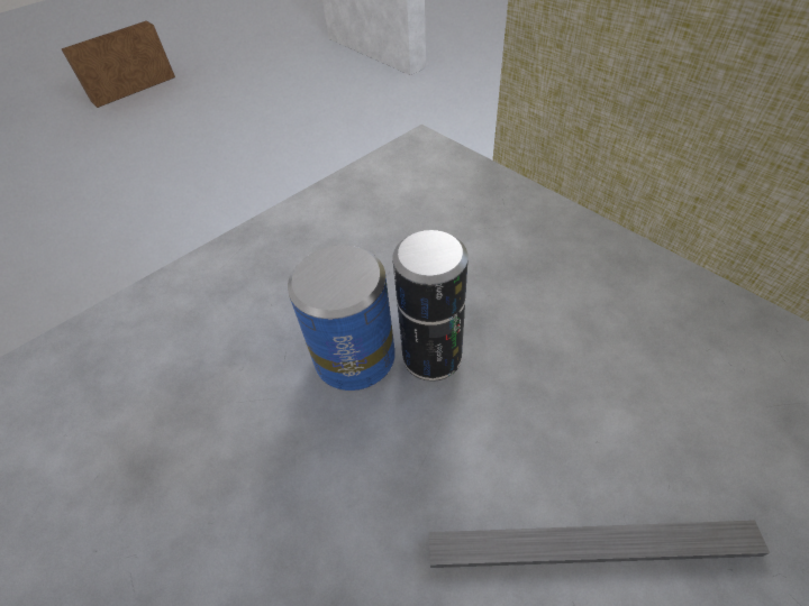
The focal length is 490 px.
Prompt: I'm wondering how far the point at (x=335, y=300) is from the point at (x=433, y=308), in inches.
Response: 2.8

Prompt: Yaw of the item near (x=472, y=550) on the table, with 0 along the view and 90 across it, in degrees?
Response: 87

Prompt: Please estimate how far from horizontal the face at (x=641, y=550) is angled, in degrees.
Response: 0

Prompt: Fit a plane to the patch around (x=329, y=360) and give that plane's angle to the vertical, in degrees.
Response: 0

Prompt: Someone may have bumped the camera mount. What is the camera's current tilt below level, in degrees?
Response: 50

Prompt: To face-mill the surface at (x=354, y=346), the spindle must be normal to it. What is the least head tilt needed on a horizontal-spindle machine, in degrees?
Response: 0

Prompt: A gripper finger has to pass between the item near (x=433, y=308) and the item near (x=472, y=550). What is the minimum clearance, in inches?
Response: 4.9

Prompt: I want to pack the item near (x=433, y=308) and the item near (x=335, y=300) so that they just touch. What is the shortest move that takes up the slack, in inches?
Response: 0.3

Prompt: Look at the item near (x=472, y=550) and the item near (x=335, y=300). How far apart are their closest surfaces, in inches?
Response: 5.1

